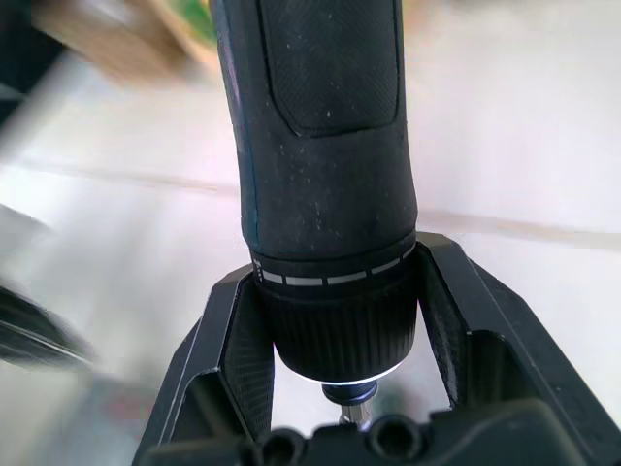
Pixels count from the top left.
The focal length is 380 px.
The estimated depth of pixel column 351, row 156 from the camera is 6.7cm.
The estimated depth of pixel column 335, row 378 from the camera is 8.3cm.
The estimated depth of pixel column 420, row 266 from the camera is 8.2cm.
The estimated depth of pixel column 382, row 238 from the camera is 7.2cm.
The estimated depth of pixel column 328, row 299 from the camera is 7.3cm.
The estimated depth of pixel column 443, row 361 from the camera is 7.1cm.
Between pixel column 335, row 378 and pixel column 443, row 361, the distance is 2.4cm.
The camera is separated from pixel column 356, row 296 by 7.3cm.
